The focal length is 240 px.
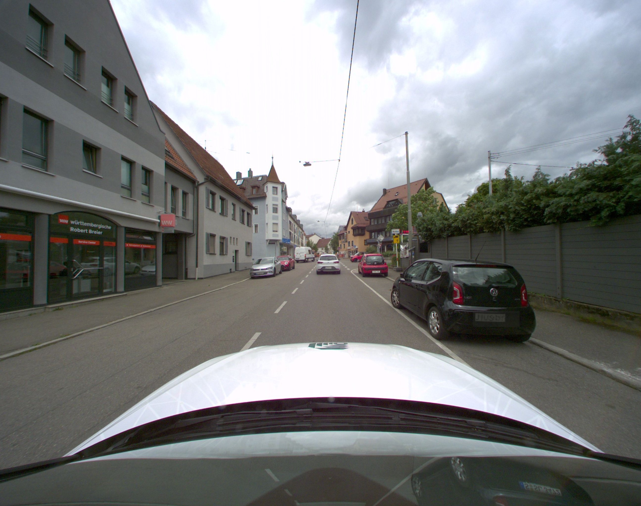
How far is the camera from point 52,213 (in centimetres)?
728

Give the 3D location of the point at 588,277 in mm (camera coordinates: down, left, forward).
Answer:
(555, -5748, 5227)

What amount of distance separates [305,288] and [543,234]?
8.07 meters

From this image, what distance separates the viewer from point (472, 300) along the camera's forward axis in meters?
4.05

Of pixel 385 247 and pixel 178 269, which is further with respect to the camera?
pixel 385 247

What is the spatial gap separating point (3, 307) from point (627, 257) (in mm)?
14284

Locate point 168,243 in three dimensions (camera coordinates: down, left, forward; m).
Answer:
(-0.56, 10.70, 16.43)

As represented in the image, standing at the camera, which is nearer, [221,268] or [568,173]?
[568,173]

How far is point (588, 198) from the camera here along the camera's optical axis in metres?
4.89

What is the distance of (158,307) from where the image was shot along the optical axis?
7.96 m

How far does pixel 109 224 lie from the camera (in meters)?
9.69

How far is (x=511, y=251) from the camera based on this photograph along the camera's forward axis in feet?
24.2

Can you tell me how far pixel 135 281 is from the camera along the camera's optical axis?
10.6 meters

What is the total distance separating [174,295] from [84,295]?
288 cm

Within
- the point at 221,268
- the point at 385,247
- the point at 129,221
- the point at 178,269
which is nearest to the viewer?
the point at 129,221

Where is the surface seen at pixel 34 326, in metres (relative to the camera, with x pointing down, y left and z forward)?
(1.74, 6.76, 5.60)

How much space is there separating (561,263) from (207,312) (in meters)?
9.05

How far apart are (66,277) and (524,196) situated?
1621cm

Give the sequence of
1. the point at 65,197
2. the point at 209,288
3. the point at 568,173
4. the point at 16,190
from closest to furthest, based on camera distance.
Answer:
the point at 568,173 < the point at 16,190 < the point at 65,197 < the point at 209,288

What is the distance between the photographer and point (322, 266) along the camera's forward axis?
1645 cm

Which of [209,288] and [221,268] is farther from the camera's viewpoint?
[221,268]

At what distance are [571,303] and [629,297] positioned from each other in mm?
1032

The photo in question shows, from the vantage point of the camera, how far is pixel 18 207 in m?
6.47
